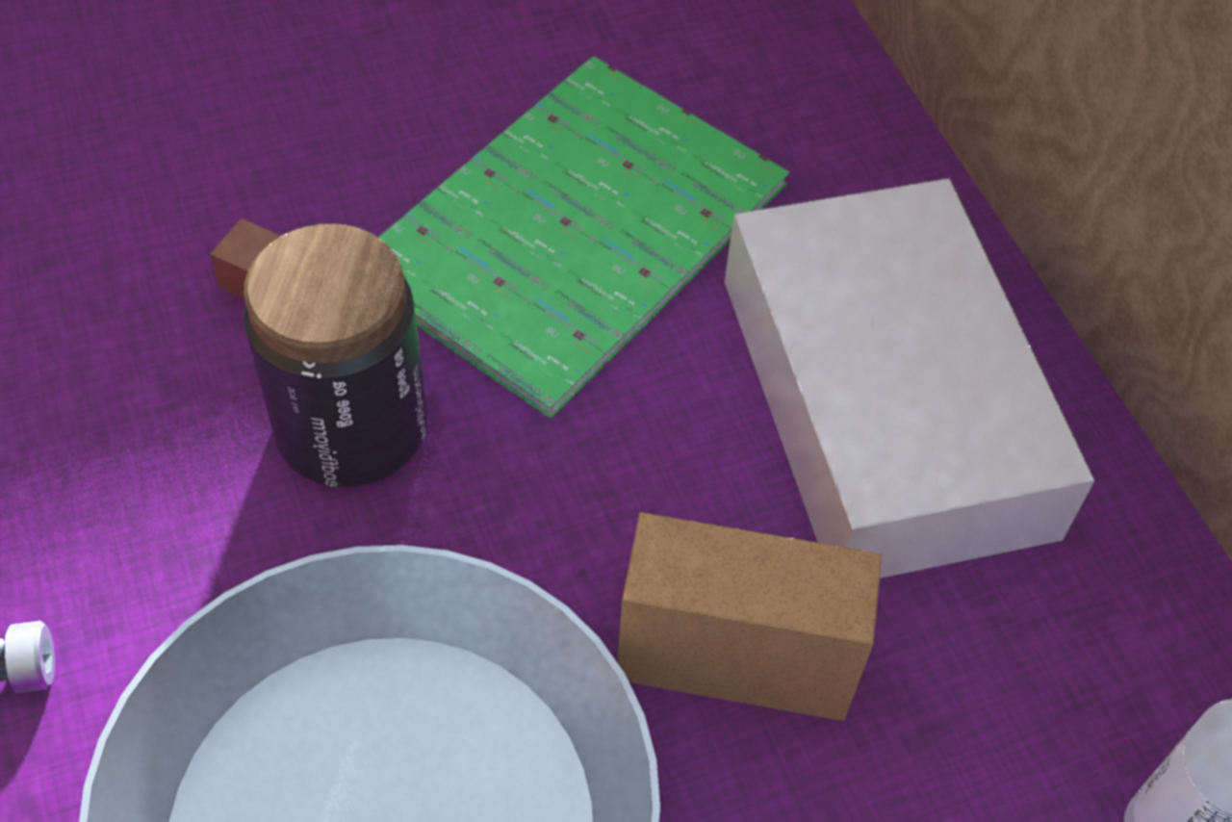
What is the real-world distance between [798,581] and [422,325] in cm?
27.8

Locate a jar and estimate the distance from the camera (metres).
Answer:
(337, 354), 0.705 metres

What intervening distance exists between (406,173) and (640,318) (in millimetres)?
173

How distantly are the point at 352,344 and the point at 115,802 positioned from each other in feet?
0.719

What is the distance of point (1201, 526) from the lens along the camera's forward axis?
801 millimetres

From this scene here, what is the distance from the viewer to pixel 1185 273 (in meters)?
0.758

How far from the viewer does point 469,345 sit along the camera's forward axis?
83.7cm

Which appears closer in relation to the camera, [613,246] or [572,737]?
[572,737]

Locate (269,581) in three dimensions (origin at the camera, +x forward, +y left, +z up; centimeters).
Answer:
(71.8, 15.7, -7.7)

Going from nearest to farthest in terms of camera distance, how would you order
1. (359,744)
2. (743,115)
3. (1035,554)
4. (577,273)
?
(359,744), (1035,554), (577,273), (743,115)

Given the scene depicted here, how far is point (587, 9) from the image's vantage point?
100.0 cm

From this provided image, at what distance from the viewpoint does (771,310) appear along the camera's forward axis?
79.6 centimetres

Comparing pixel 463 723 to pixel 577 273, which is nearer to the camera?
pixel 463 723

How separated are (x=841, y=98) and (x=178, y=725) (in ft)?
1.751

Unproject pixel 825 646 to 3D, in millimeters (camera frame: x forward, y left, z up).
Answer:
(677, -89, -100)

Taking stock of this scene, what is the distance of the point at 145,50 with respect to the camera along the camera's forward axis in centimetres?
96.6

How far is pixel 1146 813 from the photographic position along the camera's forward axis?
26.90 inches

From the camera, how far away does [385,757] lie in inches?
28.11
